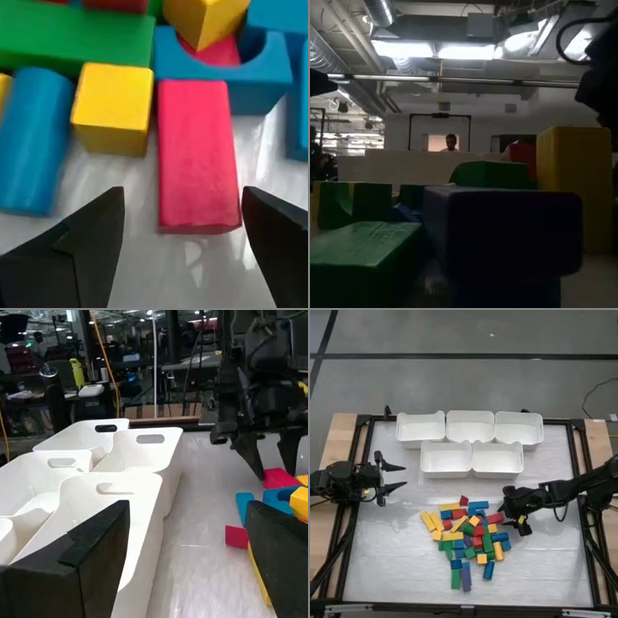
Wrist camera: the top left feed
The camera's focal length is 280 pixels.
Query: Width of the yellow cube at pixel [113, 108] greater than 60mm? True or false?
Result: false
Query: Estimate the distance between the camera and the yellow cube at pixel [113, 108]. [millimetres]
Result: 111mm
